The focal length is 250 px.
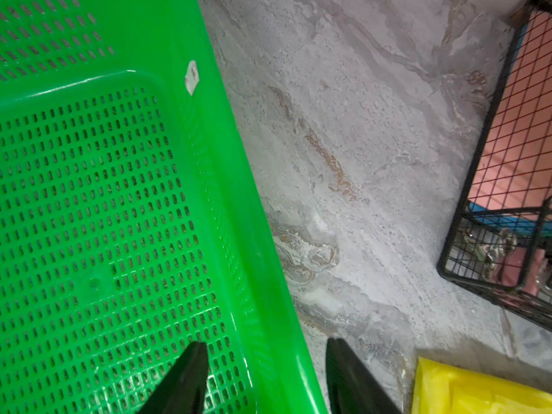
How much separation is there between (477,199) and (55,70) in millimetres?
370

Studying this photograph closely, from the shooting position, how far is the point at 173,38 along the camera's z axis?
6.31 inches

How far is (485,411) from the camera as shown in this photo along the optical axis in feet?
0.686

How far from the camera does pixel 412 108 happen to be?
0.820ft

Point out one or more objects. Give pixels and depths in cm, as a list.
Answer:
- table [359, 134]: 24.0 cm

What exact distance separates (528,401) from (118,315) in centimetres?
33.9

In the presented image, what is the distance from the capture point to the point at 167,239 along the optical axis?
19.6cm

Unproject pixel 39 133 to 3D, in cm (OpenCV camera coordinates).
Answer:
(-18.9, -5.5, 19.1)

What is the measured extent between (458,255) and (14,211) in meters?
0.373

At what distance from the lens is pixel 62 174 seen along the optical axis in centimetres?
18.9

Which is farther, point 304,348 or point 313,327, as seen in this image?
point 313,327

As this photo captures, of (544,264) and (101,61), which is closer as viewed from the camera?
(101,61)

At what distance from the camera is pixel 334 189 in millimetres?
232

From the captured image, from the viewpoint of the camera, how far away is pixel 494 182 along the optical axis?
9.02 inches

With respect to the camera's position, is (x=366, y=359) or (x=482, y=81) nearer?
(x=366, y=359)

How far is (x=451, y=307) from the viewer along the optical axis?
24.0 cm

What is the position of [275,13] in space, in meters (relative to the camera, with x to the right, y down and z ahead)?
(-0.001, -0.172, 0.237)

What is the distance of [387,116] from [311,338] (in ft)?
0.676
